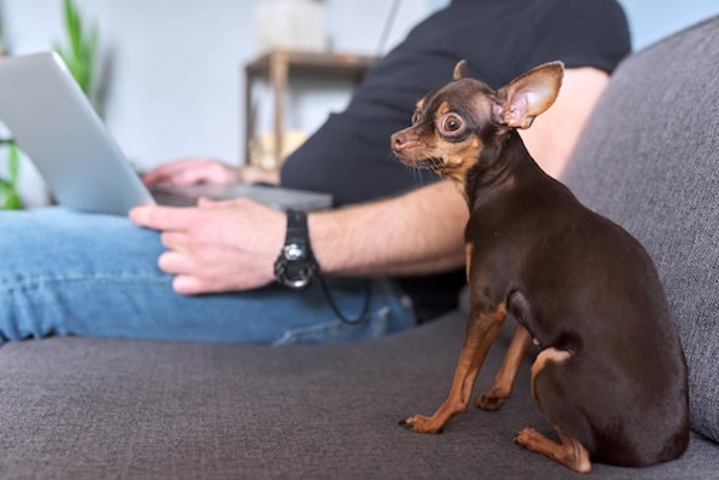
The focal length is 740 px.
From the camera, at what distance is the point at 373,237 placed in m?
1.03

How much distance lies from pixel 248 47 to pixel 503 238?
9.09 feet

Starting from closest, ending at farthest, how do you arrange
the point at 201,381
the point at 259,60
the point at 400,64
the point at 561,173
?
the point at 201,381, the point at 561,173, the point at 400,64, the point at 259,60

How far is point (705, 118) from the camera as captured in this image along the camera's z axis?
0.77 metres

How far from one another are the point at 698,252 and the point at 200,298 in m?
0.67

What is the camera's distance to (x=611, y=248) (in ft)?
1.93

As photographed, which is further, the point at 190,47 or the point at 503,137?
the point at 190,47

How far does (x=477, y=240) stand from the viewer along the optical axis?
0.63 metres

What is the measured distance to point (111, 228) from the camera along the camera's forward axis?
1.11 meters

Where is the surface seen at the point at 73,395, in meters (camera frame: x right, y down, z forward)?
(-0.30, 0.16, 0.77)

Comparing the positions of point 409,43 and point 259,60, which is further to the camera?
point 259,60

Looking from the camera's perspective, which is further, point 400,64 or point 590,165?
point 400,64

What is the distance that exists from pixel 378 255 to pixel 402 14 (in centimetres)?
239

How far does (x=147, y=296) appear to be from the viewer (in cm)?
107

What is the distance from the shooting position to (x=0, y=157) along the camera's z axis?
3.04 meters

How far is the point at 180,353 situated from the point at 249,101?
7.09 ft

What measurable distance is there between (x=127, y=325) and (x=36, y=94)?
356 mm

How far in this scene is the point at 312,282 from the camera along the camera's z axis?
110 centimetres

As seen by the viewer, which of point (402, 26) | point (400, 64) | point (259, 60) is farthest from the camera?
point (402, 26)

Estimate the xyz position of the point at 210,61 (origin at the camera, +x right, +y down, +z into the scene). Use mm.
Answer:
(-640, -762, 3158)

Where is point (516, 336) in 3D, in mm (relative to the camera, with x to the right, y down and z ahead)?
(151, 93, 718)

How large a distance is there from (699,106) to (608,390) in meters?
0.38

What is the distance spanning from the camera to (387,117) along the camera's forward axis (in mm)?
1235
